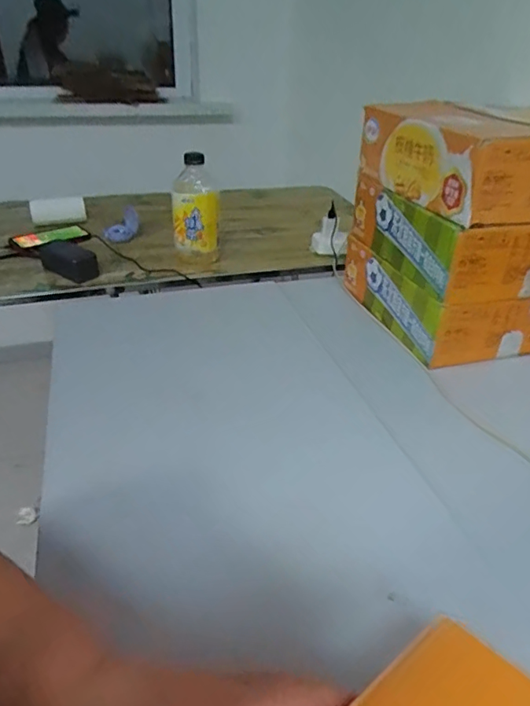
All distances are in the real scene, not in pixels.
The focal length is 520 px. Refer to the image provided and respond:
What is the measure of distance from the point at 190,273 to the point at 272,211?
0.400 m

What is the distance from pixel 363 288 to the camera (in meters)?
0.939

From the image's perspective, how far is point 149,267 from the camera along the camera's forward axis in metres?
1.088

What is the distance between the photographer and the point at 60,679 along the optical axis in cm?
24.7

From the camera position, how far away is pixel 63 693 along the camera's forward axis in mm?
242

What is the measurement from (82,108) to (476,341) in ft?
7.439

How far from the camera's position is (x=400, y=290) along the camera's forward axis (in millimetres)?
813

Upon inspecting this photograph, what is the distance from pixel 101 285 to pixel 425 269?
65.5cm

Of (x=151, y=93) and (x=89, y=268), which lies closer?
(x=89, y=268)

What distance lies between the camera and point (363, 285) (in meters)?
0.936

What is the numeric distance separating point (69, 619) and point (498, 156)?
622 mm

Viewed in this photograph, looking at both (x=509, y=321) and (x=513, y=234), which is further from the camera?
(x=509, y=321)

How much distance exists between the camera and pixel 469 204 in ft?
2.102

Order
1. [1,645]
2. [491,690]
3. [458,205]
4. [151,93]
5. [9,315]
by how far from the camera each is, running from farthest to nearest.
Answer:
[151,93] → [9,315] → [458,205] → [491,690] → [1,645]

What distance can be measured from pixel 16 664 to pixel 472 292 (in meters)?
0.650

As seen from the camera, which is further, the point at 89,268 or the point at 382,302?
the point at 89,268

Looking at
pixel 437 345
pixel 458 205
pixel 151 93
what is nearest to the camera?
pixel 458 205

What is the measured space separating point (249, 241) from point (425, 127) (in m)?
0.567

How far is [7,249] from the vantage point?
1164mm

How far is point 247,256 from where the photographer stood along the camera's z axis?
1.178 meters

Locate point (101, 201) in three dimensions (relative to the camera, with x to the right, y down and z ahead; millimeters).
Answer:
(-468, -432, 1489)

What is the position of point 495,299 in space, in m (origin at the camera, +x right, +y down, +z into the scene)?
(0.321, -0.074, 0.727)

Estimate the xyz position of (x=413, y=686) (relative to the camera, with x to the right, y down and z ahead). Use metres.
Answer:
(0.081, 0.183, 0.285)
